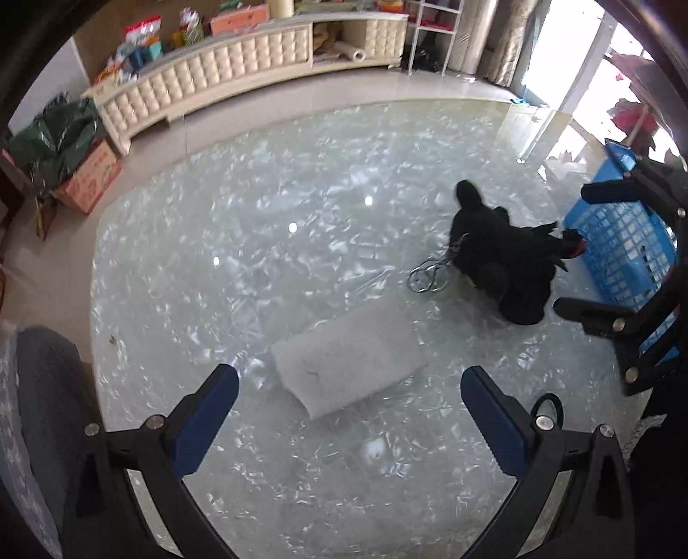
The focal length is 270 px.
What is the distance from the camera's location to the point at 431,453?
15.2 centimetres

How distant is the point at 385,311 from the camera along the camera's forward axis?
0.17 metres

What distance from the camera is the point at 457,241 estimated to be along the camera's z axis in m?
0.18

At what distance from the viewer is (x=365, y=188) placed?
9.17 inches

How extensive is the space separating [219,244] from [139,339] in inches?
4.36

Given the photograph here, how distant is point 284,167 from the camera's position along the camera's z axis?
24.1 centimetres

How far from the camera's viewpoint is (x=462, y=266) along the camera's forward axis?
18.4 cm

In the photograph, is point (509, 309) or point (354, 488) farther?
point (509, 309)

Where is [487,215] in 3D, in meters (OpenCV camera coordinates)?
(0.098, -0.050, 0.161)

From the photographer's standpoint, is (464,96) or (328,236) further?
(464,96)

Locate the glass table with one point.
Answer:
(215,258)

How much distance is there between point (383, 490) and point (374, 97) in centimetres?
136.5

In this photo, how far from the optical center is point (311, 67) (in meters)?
0.99

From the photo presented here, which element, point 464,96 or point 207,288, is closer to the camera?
point 207,288

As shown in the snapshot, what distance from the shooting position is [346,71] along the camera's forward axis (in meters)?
1.12

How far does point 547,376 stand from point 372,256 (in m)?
0.19

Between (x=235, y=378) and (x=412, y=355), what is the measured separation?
107mm

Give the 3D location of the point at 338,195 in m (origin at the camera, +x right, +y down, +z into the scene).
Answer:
(-0.007, -0.082, 0.228)
